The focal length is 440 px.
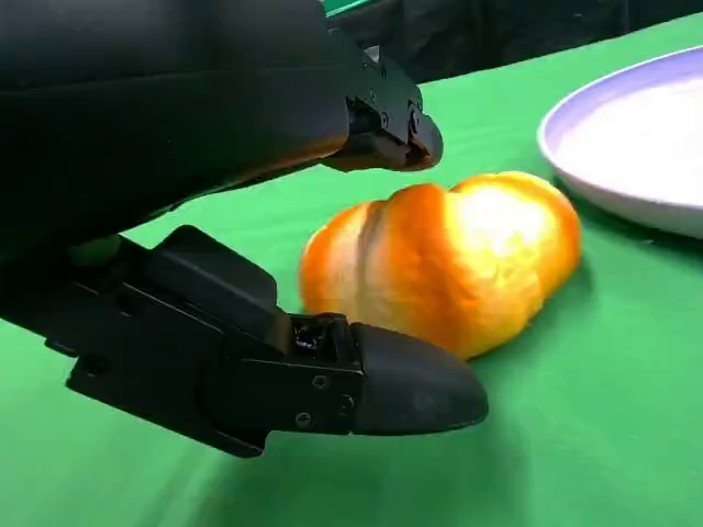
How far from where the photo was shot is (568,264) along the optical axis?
0.473 feet

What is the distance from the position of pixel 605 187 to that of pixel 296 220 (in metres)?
0.189

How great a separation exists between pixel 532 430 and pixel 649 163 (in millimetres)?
161

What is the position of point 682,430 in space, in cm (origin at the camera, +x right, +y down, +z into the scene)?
(7.9, 4.0, 10.4)

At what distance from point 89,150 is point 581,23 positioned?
2.952 feet

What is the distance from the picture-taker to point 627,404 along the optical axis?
0.373ft

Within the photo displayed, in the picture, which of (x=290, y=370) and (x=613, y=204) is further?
(x=613, y=204)

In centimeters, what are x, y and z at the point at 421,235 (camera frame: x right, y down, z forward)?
(1.9, -0.9, 13.1)

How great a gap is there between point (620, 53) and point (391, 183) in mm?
286

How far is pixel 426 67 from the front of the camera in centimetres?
83.3

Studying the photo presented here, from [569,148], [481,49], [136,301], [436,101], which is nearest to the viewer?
[136,301]

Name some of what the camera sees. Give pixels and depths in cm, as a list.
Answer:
- plate [648,143]: 22.0 cm

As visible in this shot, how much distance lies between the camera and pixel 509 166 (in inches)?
10.45

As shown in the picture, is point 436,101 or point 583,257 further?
point 436,101

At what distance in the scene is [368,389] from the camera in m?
0.085

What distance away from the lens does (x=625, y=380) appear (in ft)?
0.393

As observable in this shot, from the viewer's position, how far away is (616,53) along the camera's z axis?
404 millimetres

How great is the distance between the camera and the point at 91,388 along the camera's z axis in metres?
0.076
